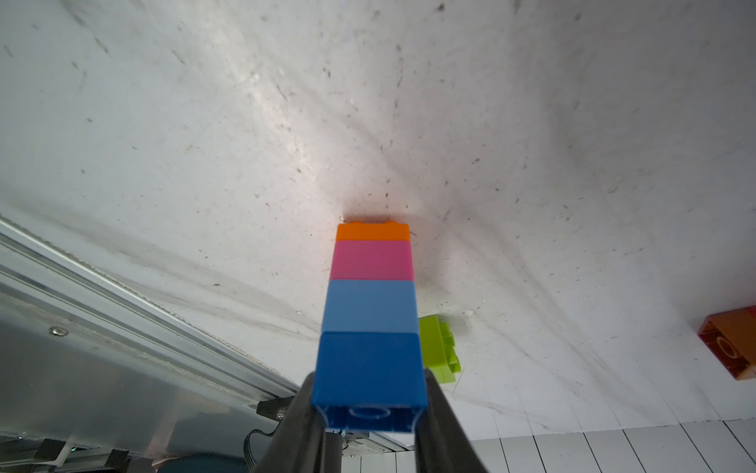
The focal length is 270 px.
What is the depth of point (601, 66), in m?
0.080
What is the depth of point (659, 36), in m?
0.075
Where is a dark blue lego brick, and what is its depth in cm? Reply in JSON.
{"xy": [368, 390], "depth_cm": 7.1}
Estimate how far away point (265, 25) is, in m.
0.072
